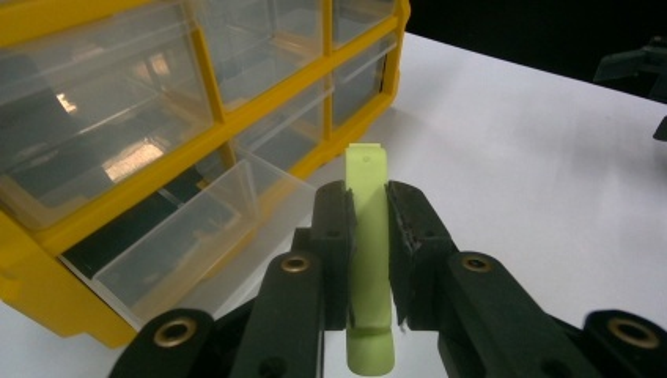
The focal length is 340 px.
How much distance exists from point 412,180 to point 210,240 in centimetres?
21.7

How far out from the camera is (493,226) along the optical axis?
0.33 meters

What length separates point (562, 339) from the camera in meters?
0.05

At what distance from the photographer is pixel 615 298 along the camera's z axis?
28.2cm

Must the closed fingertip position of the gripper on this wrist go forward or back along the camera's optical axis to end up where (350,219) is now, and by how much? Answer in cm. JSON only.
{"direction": "back", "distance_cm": 3.2}

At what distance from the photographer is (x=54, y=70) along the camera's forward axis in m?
0.14

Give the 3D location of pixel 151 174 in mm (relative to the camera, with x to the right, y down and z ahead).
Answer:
(-107, -9, 200)

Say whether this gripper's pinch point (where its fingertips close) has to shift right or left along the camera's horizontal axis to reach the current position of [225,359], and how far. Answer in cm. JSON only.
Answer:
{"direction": "left", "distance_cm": 2.9}

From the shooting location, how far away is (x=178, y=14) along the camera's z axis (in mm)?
168

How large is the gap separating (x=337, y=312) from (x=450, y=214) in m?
0.28

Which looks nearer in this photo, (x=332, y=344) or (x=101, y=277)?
(x=101, y=277)

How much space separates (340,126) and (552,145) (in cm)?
26.0

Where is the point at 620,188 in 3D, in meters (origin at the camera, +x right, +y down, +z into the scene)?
(0.311, -0.001, 0.367)

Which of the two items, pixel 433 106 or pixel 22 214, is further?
pixel 433 106

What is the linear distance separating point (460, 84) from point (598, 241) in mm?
278

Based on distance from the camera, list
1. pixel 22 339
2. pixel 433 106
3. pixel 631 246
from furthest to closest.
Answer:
1. pixel 433 106
2. pixel 631 246
3. pixel 22 339

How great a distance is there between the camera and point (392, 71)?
1.348 feet

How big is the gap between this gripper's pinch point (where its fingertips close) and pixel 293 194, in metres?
0.12

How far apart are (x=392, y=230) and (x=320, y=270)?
0.085ft

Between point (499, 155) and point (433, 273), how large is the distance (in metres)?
0.37

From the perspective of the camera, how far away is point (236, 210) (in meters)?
0.25

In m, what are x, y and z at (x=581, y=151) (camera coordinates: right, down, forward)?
(0.296, -0.045, 0.406)

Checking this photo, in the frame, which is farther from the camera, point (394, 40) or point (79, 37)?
point (394, 40)

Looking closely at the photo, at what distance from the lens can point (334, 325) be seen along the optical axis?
0.255 ft

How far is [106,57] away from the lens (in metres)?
0.15

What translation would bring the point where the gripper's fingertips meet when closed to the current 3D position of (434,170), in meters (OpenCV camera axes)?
(0.102, -0.028, 0.263)

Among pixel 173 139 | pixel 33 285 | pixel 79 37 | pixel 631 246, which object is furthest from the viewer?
pixel 631 246
